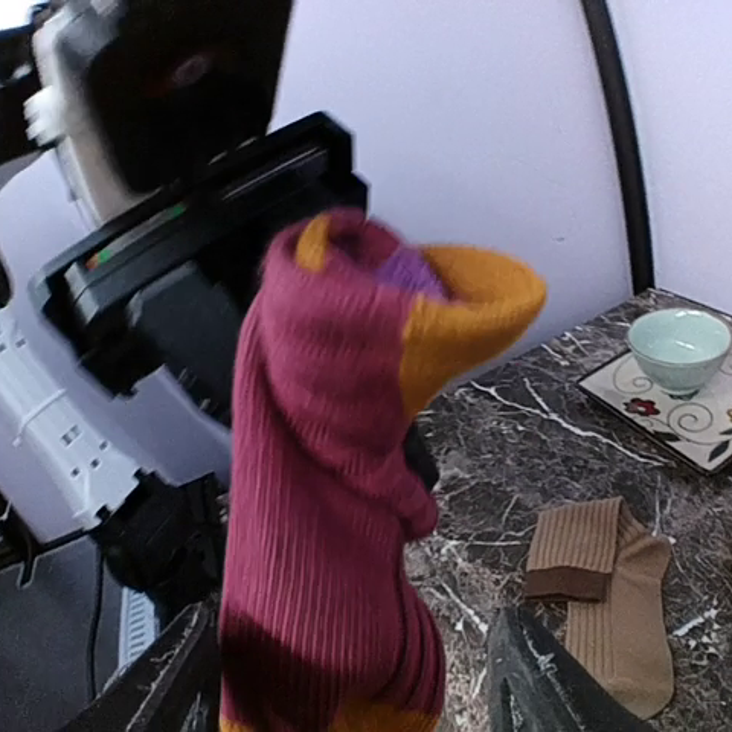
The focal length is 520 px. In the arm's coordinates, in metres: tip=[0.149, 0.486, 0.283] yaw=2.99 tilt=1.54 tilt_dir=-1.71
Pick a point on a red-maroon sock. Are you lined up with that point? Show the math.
Red-maroon sock: pixel (322, 502)
Going straight down, the gripper lands: below the image
Error right in the image ≈ 0.000 m
Error up in the image ≈ 0.013 m
Image right, in the arm's axes = (cos(yaw), sin(yaw)) = (cos(2.99), sin(2.99)) = (-0.989, 0.151)
Image up, in the arm's axes = (-sin(yaw), cos(yaw)) = (-0.151, -0.989)
Move = error right · image right + error up · image up = 0.000 · (-0.989, 0.151) + 0.013 · (-0.151, -0.989) = (-0.002, -0.013) m
Target = tip + move = (0.149, 0.486) + (-0.002, -0.013) = (0.147, 0.473) m
Distance to move = √((-0.002)² + (-0.013)²) = 0.013 m
Lined up (within 0.02 m)? 0.013 < 0.02, so yes
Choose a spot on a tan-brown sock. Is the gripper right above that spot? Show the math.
Tan-brown sock: pixel (604, 586)
Going straight down, the gripper lands: below the image
Error right in the image ≈ 0.117 m
Error up in the image ≈ 0.171 m
Image right, in the arm's axes = (cos(yaw), sin(yaw)) = (cos(2.99), sin(2.99)) = (-0.989, 0.151)
Image up, in the arm's axes = (-sin(yaw), cos(yaw)) = (-0.151, -0.989)
Move = error right · image right + error up · image up = 0.117 · (-0.989, 0.151) + 0.171 · (-0.151, -0.989) = (-0.142, -0.151) m
Target = tip + move = (0.149, 0.486) + (-0.142, -0.151) = (0.007, 0.335) m
Distance to move = √((-0.142)² + (-0.151)²) = 0.207 m
Lined up (within 0.02 m)? 0.207 ≥ 0.02, so no
